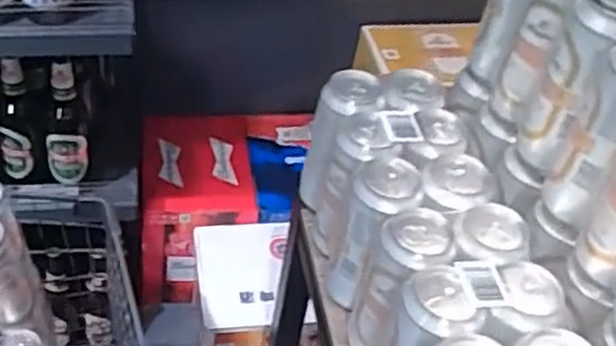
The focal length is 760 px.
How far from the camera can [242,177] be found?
164.8 centimetres

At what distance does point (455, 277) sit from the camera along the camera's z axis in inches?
24.93

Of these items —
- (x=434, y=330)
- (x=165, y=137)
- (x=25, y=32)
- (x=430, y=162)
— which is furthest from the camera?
(x=165, y=137)

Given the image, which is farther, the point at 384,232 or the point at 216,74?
the point at 216,74

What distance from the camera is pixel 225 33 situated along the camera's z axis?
170.0cm

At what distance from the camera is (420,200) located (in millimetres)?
706

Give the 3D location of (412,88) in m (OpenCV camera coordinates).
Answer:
(0.107, -0.089, 0.826)

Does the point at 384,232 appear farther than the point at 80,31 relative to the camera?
No

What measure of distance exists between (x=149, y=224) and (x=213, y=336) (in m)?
0.29

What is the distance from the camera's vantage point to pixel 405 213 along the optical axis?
0.69 metres

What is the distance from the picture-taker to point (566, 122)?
0.68 meters

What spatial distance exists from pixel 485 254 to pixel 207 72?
3.892 feet

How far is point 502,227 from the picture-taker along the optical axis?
0.68 metres

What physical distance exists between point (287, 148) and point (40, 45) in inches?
30.80

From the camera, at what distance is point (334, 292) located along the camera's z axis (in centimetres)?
80.4

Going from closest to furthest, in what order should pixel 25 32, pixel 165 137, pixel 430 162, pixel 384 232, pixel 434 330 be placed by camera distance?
pixel 434 330 → pixel 384 232 → pixel 430 162 → pixel 25 32 → pixel 165 137

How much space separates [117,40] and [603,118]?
27.16 inches

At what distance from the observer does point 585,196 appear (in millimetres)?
667

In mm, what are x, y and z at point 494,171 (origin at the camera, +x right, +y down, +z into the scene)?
(177, -1, 776)

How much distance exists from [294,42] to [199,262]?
557 mm

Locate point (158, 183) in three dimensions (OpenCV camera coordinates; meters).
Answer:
(-0.315, 0.023, 1.573)

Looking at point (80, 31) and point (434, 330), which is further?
point (80, 31)

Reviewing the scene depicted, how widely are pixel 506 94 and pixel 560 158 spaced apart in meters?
0.11
